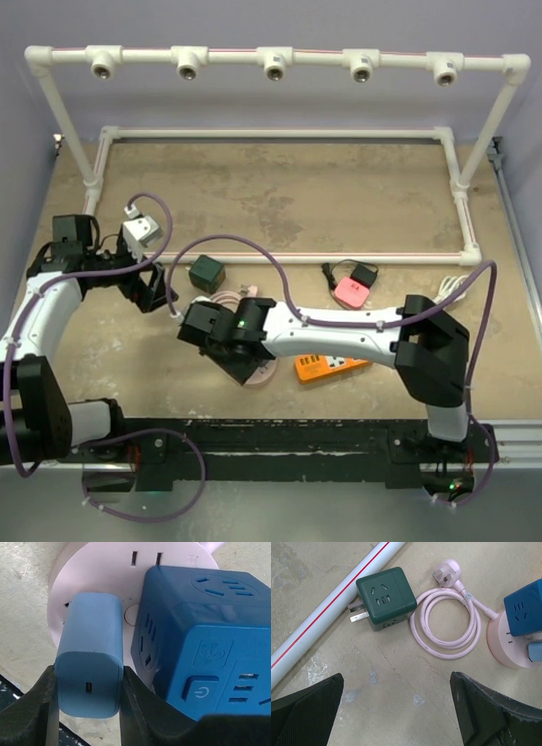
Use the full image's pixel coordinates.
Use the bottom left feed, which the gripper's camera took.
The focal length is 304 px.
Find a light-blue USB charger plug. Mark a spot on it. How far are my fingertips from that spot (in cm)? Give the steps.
Where the fingertips would meet: at (90, 674), depth ≈ 14.8 cm
Light-blue USB charger plug: at (90, 640), depth ≈ 12.2 cm
Ahead = object depth − fingertip depth = 12.2 − 14.8 = -2.6 cm
Right of the fingertips ≈ 0.0 cm
Down from the fingertips ≈ -1.8 cm
Straight-line distance = √(ahead² + right² + down²) = √((-2.6)² + 0.0² + (-1.8)²) = 3.2 cm
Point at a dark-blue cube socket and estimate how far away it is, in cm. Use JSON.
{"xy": [226, 637], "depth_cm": 10.7}
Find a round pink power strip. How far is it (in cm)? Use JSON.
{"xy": [100, 553], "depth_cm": 14.9}
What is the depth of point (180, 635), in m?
0.110
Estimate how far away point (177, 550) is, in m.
0.151
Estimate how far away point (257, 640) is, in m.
0.109
